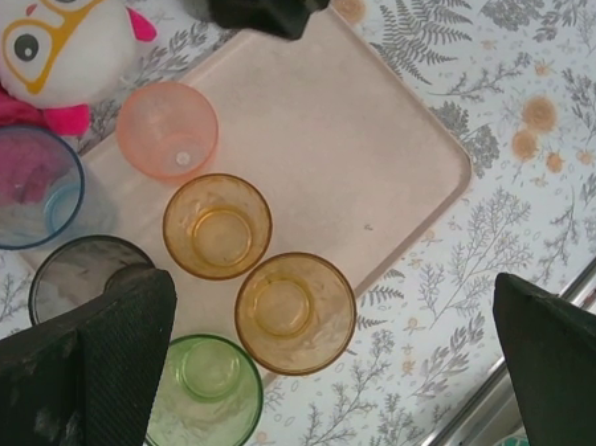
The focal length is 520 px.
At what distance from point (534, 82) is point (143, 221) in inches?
17.10

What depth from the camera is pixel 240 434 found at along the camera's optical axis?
35.0 cm

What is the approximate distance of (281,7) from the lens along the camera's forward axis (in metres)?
0.256

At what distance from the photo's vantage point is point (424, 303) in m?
0.508

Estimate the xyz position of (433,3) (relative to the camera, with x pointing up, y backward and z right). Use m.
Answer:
(0.239, -0.551, 0.148)

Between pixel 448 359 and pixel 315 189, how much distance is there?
211 millimetres

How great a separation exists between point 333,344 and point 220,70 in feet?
0.970

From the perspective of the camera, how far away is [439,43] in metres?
0.546

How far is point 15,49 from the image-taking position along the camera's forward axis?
0.426 m

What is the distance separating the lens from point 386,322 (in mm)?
502

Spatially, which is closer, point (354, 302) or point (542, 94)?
point (354, 302)

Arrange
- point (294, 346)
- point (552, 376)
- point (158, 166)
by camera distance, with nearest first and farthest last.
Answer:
point (552, 376) → point (294, 346) → point (158, 166)

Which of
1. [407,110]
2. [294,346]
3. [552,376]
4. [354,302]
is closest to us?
[552,376]

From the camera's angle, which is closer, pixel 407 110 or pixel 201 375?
pixel 201 375

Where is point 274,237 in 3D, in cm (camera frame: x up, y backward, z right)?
(-1.4, -49.8, -2.2)

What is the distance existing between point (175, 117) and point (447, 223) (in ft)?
0.924

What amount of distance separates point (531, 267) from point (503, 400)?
13.6cm

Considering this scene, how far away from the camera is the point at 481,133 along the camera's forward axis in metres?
0.537

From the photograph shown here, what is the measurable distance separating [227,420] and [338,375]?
4.89 inches

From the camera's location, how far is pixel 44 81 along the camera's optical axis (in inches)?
16.95

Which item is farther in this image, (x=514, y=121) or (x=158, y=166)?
(x=514, y=121)

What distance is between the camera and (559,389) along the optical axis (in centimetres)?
10.2

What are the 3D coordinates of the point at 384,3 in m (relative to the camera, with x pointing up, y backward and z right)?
(0.235, -0.545, 0.093)
